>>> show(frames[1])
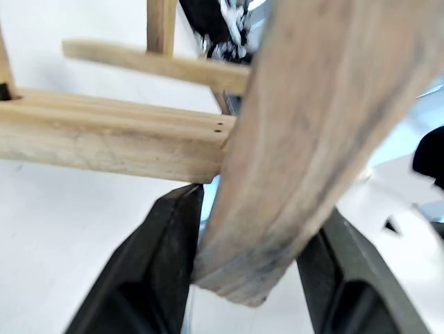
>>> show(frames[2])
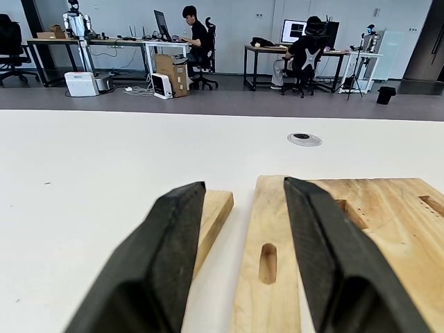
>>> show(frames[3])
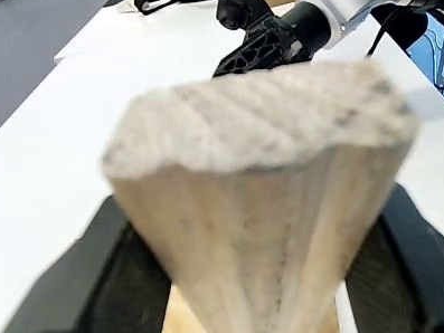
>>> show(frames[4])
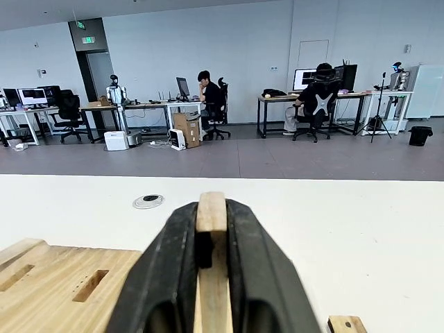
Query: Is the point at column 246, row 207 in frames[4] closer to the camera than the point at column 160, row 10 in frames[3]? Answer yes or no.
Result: Yes
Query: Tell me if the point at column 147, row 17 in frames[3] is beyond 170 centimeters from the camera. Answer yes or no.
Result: No
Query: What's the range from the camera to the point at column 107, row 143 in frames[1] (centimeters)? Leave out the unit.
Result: 8.3
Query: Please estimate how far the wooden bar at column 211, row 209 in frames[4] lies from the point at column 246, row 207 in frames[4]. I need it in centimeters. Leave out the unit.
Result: 1.4
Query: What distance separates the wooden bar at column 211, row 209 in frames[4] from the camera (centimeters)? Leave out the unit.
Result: 8.6
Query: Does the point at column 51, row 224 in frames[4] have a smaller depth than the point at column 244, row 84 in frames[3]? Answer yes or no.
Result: No
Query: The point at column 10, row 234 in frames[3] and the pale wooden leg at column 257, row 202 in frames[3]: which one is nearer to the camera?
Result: pale wooden leg at column 257, row 202 in frames[3]
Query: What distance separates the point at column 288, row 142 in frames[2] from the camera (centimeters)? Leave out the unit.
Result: 38.9
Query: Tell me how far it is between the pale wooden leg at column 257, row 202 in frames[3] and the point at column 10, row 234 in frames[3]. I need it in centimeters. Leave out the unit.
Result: 40.9
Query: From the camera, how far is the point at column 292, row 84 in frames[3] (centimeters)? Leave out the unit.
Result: 6.1
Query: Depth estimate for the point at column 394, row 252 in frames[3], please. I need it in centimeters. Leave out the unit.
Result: 5.9
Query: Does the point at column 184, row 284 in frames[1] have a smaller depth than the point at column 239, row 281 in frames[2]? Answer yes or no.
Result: Yes
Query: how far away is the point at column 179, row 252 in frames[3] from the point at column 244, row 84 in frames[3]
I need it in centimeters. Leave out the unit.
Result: 3.6
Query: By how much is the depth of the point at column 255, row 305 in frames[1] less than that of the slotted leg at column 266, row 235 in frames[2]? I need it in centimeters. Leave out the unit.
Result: 7.8
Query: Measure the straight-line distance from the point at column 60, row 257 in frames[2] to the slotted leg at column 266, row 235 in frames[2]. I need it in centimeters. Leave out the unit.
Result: 16.5
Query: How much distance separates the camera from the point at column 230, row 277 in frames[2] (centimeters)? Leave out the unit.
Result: 15.6
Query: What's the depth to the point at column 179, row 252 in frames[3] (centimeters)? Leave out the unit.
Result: 6.9
